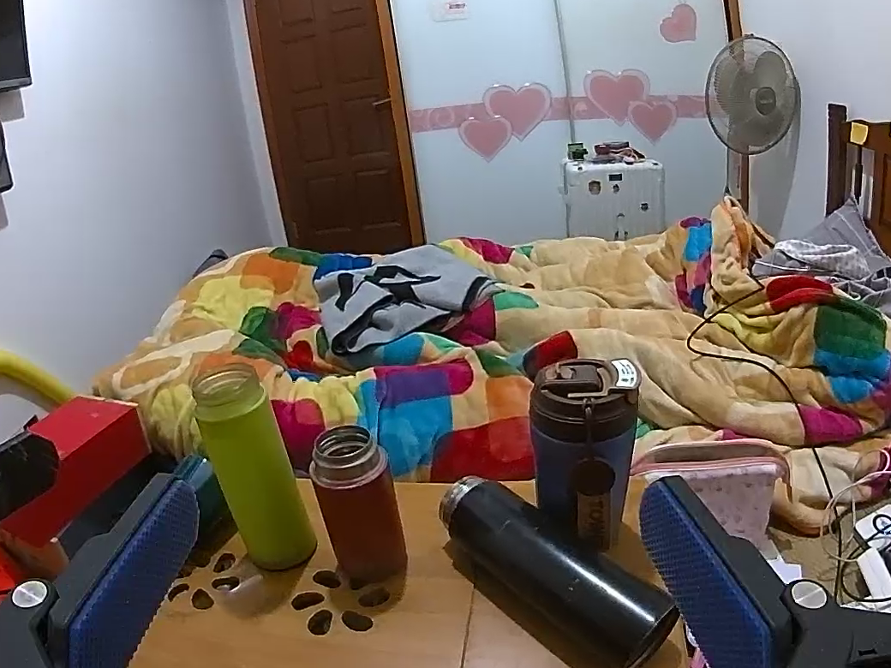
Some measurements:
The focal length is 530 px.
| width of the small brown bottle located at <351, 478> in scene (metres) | 0.058 |
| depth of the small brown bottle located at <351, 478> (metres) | 0.373 |
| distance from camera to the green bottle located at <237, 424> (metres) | 0.377 |
